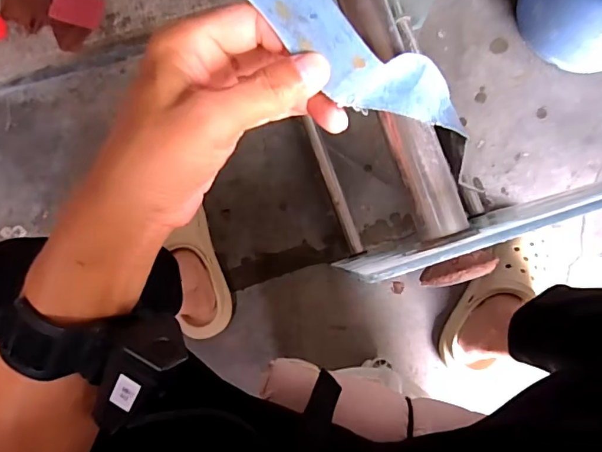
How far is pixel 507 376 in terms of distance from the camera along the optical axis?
0.690m

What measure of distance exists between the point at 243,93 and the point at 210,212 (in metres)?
0.613

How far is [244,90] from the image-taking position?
0.633 ft

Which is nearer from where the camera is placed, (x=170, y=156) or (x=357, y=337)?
(x=170, y=156)

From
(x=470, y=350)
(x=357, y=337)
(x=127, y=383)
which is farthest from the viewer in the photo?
(x=357, y=337)

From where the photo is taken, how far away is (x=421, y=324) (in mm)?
780

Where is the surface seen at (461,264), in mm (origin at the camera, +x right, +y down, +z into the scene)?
(77, 18, 221)

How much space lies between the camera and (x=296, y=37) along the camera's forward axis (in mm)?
207

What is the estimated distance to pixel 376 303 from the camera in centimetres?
78.3

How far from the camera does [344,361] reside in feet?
2.555

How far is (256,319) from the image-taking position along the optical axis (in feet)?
2.537

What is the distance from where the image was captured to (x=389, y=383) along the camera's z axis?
64.2cm

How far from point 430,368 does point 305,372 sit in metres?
0.322

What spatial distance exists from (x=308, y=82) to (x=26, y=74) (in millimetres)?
765

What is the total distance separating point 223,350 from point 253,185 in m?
0.284

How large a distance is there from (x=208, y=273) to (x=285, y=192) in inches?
7.46

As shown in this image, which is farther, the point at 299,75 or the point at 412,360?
the point at 412,360

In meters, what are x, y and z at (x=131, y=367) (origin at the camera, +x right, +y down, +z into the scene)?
(-0.084, 0.069, 0.224)

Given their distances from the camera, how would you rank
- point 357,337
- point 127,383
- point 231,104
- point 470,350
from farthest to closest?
point 357,337 > point 470,350 > point 127,383 > point 231,104

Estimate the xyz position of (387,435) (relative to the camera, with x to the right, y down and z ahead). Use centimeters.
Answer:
(9.1, 22.3, 49.7)

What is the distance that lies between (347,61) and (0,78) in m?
0.792

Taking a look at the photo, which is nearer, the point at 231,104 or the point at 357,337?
the point at 231,104

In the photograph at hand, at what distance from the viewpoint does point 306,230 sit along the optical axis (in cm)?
78.2
